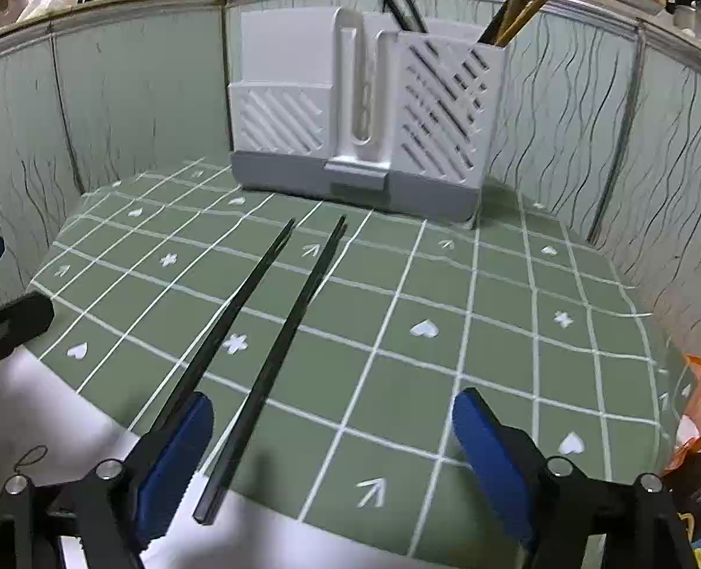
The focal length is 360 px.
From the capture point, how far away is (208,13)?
0.650 meters

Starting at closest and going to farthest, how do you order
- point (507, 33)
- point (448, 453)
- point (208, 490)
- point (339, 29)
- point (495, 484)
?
point (495, 484), point (208, 490), point (448, 453), point (507, 33), point (339, 29)

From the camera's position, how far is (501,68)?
21.4 centimetres

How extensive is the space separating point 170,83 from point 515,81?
2.385 ft

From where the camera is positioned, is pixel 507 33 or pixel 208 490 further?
pixel 507 33

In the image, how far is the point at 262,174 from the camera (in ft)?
1.072

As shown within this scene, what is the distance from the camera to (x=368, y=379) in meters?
0.179

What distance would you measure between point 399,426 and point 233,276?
0.148 m

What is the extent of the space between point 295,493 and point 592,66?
2.101 ft

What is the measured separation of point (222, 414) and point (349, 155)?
0.785 ft

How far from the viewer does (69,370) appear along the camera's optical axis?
0.164 meters

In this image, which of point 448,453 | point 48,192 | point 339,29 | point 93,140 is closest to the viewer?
point 448,453

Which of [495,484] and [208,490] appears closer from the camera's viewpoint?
[495,484]

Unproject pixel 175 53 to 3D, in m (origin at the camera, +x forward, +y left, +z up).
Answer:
(0.641, 0.397, 0.550)

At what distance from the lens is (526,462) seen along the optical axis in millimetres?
75

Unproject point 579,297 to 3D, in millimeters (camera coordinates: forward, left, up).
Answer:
(243, -181, -8)

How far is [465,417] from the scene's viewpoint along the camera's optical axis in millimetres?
108

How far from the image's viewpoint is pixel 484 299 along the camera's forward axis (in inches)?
9.16

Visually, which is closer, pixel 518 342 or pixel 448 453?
pixel 448 453

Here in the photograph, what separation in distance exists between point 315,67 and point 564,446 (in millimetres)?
325

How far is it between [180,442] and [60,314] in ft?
0.670

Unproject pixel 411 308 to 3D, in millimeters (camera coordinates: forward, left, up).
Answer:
(221, -38, -15)

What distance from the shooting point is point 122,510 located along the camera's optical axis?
2.21 inches
